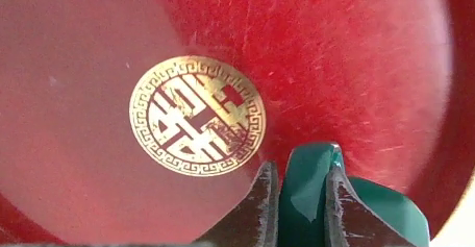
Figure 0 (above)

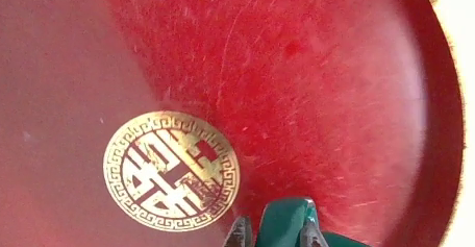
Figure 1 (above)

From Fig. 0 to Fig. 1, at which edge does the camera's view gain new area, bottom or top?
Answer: Top.
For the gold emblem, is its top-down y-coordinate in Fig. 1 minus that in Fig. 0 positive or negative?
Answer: Positive.
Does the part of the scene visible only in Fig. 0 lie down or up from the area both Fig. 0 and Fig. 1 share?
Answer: Down.
